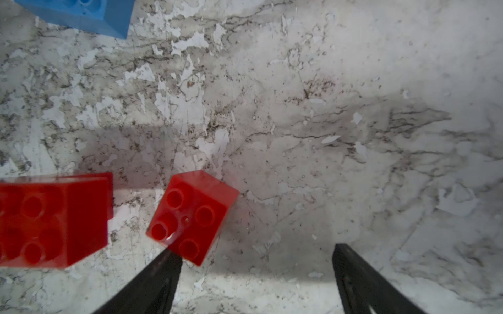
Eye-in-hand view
<question>Pushing a blind up over this picture from the bottom, which disappears first: the red lego brick at pixel x=198, y=200 or the dark blue square brick at pixel x=102, y=16?
(a) the red lego brick (b) the dark blue square brick</question>
<answer>(a)</answer>
<question>Which is horizontally closer to the right edge of the image, the red lego brick at pixel x=198, y=200 or the dark blue square brick at pixel x=102, y=16?
(a) the dark blue square brick (b) the red lego brick</question>
<answer>(b)</answer>
<question>If a person described the red lego brick at pixel x=198, y=200 as being to the left of the dark blue square brick at pixel x=102, y=16 here, did they get it right?
(a) no (b) yes</question>
<answer>(a)</answer>
<question>If y increases upward from the bottom of the image, is the y of the red lego brick at pixel x=198, y=200 minus the y of the dark blue square brick at pixel x=102, y=16 positive or negative?
(a) negative (b) positive</question>
<answer>(a)</answer>
